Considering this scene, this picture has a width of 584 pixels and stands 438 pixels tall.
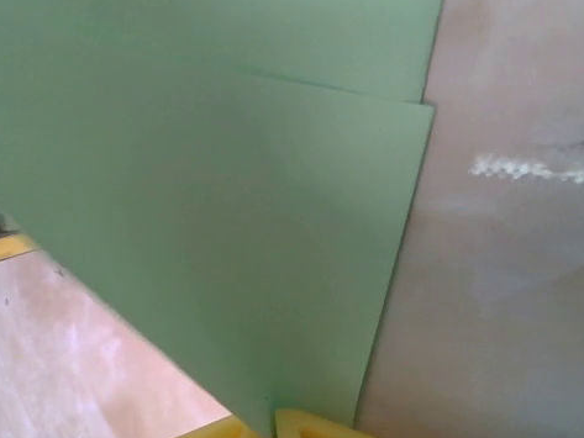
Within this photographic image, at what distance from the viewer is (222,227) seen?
0.253 feet

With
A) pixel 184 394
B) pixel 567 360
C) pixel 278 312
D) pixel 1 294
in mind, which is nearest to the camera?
pixel 567 360

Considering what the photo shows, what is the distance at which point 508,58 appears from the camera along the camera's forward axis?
2.56 inches

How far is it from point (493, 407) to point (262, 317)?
39 mm

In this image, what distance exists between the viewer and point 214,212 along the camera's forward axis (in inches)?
2.98

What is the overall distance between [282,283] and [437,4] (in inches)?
1.91

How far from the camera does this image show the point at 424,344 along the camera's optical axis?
75mm

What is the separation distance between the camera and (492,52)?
0.217 feet

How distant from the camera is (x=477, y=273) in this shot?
2.73 inches

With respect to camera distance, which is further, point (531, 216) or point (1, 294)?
point (1, 294)

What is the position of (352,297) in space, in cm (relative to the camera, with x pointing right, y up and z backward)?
(1.0, -1.3, -8.2)

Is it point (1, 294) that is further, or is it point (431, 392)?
point (1, 294)

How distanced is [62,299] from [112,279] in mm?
116

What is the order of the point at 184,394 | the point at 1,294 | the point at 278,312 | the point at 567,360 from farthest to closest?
the point at 1,294 > the point at 184,394 > the point at 278,312 > the point at 567,360

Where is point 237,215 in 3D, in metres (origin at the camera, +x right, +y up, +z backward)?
(-0.009, 0.001, -0.078)

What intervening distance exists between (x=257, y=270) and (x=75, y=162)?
34 mm

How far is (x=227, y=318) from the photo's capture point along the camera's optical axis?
84mm

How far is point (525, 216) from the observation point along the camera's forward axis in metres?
0.065

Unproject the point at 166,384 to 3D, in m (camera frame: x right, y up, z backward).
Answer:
(-0.034, -0.045, -0.128)

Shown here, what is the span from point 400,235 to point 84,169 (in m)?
0.047

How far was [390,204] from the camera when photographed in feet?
0.251
